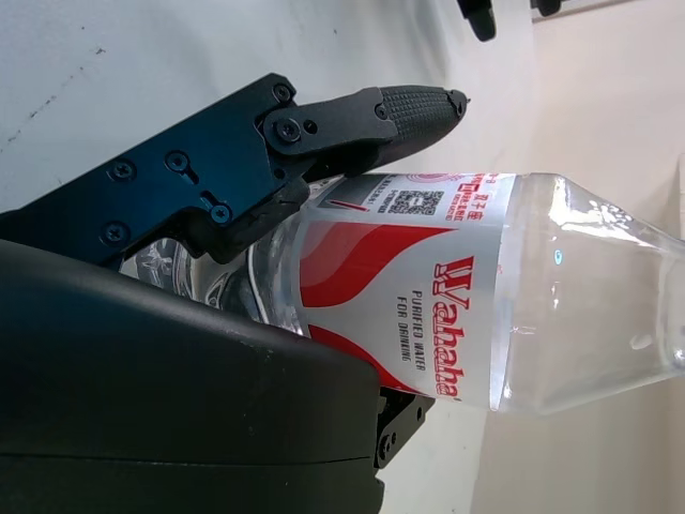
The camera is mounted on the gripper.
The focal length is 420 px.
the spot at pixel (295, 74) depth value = 21.8 centimetres.
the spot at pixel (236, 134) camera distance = 7.9 centimetres.
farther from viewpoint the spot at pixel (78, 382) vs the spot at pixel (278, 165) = The spot at pixel (278, 165).
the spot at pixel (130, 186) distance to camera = 6.9 centimetres.
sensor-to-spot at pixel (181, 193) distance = 7.3 centimetres.
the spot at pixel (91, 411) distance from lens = 4.9 centimetres.
